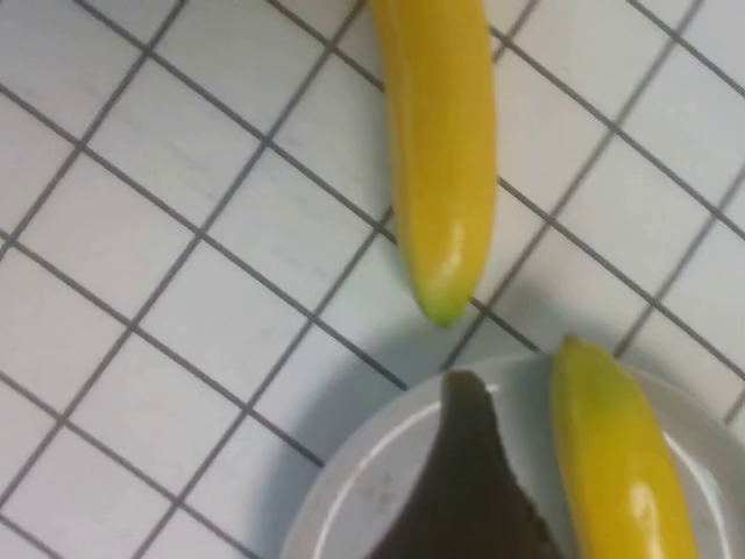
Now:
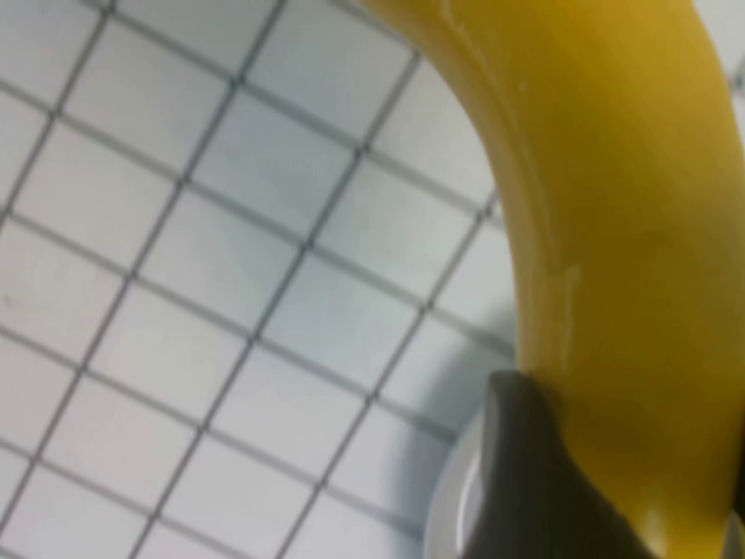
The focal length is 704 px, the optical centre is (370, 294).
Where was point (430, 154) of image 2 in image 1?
[344, 165]
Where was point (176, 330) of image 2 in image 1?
[54, 300]
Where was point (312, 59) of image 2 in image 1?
[241, 53]
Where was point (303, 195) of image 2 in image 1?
[211, 183]
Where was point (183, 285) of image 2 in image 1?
[69, 255]
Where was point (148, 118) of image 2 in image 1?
[63, 79]
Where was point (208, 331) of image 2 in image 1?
[89, 306]
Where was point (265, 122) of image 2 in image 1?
[184, 105]
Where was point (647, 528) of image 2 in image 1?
hidden
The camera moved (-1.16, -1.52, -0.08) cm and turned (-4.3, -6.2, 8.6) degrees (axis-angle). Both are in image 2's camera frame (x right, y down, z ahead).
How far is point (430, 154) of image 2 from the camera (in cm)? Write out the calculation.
In image 1: (344, 165)
Lens distortion: small
Without the rotation = (344, 165) rotated by (4.3, 6.2, -8.6) degrees = (397, 109)
Shift in y = 109 - 154 = -45 px
Pixels from centre = 109 - 294 = -185 px
Depth = (focal length * move down - pixels from centre * move ahead) / shift = (704 * (-1.52) - (-185) * (-0.08)) / (-45) = (-1070.08 - 14.8) / (-45) = -1084.88 / (-45) = 24.1 cm
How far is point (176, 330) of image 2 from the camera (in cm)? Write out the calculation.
In image 1: (54, 300)
Lens distortion: small
Without the rotation = (54, 300) rotated by (4.3, 6.2, -8.6) degrees = (142, 288)
Shift in y = 288 - 330 = -42 px
Pixels from centre = 288 - 294 = -6 px
Depth = (focal length * move down - pixels from centre * move ahead) / shift = (704 * (-1.52) - (-6) * (-0.08)) / (-42) = (-1070.08 - 0.48) / (-42) = -1070.56 / (-42) = 25.5 cm
